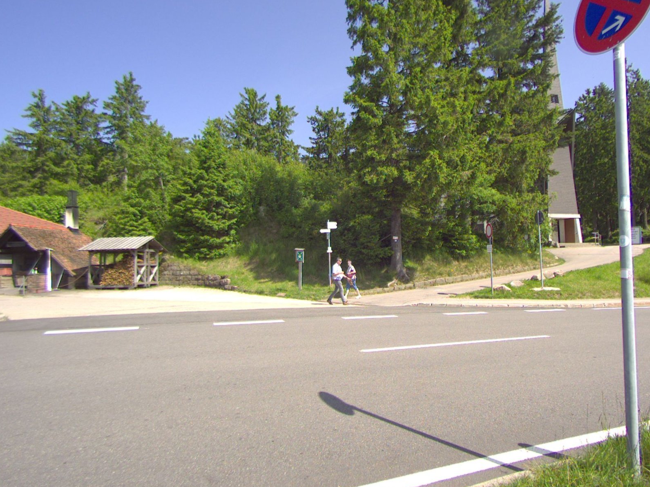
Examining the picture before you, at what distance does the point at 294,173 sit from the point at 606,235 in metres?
55.8

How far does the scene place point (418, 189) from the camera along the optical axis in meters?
19.2

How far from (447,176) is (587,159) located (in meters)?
50.1

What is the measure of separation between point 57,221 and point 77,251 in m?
8.21

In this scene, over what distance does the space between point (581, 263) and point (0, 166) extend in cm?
8051

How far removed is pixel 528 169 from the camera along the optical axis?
83.4ft

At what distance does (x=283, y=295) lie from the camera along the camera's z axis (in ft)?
60.3

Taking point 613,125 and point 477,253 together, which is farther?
point 477,253

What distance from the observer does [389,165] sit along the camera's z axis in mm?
17621

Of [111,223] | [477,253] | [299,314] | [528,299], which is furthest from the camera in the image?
[111,223]

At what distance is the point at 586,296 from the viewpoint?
50.8ft

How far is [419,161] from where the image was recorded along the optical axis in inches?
692

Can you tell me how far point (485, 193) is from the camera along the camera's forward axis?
20.3m

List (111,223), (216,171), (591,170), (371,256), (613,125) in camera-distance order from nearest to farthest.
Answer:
1. (613,125)
2. (371,256)
3. (216,171)
4. (111,223)
5. (591,170)

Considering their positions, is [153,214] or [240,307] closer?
[240,307]

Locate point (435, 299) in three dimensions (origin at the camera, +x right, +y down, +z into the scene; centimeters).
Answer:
(394, 190, 1406)

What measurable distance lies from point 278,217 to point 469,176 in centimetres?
1298

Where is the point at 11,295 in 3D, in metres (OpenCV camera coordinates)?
(-14.31, 2.30, 19.17)

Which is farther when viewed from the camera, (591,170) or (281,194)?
(591,170)

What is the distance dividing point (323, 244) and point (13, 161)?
67.6 metres

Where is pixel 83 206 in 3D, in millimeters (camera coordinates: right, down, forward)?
(-21797, -3202, 37703)

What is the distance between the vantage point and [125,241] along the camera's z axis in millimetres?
23131

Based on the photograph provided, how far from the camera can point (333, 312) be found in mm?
10106
